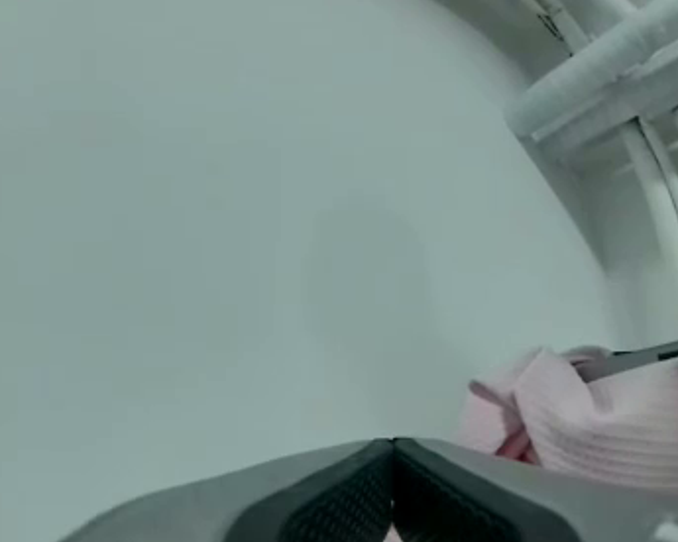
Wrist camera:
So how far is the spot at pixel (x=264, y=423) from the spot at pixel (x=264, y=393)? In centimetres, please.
about 3.7 centimetres
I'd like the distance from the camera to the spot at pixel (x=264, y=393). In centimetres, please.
about 35.3 centimetres
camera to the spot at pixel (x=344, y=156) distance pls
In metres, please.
about 0.514 metres
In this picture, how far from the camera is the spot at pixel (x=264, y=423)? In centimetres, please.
about 34.1 centimetres
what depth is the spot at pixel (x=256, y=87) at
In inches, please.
about 19.2 inches
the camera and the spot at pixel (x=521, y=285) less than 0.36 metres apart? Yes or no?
no
